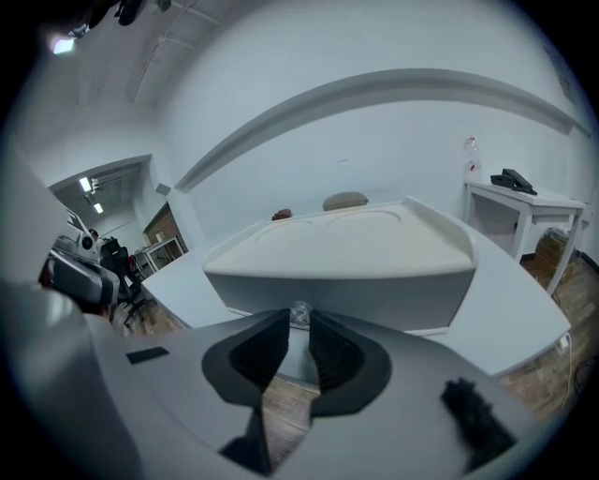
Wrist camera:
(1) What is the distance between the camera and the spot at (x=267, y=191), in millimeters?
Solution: About 1158 mm.
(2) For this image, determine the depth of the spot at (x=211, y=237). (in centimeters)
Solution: It's 174.0 cm away.
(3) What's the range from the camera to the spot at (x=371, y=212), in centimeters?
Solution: Roughly 16.0 cm.
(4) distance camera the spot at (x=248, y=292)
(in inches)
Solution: Its depth is about 4.8 in.
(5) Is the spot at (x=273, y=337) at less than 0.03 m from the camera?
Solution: Nope
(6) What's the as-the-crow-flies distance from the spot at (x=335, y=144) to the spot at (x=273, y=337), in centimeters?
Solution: Around 106.3 cm, point to point.
